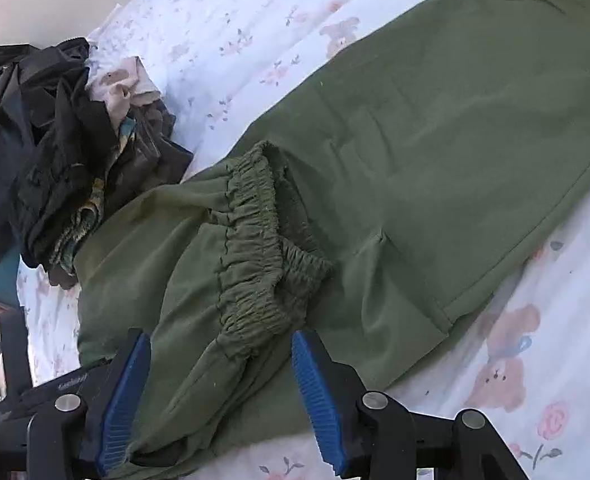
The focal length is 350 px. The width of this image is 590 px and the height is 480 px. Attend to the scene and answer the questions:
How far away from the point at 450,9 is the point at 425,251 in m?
0.241

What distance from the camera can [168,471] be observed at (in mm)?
241

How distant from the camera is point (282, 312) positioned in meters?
0.227

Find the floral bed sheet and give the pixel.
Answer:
(572, 381)

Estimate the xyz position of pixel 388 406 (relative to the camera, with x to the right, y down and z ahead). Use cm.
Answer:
(2.5, 4.1, 7.8)

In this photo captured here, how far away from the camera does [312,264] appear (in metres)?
0.240

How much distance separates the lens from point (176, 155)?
38.2 centimetres

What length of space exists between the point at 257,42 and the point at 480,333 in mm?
420

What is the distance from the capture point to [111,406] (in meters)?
0.069

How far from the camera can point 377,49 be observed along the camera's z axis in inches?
10.83

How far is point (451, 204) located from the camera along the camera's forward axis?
0.207 meters

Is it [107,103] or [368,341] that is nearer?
[368,341]

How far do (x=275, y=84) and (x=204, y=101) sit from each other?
0.115 metres

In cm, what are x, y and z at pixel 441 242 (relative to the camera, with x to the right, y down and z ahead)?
(9.3, 0.1, 20.1)

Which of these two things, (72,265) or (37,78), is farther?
(37,78)

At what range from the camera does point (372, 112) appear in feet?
0.867

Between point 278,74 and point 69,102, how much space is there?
9.95 inches

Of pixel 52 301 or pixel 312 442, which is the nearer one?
pixel 312 442
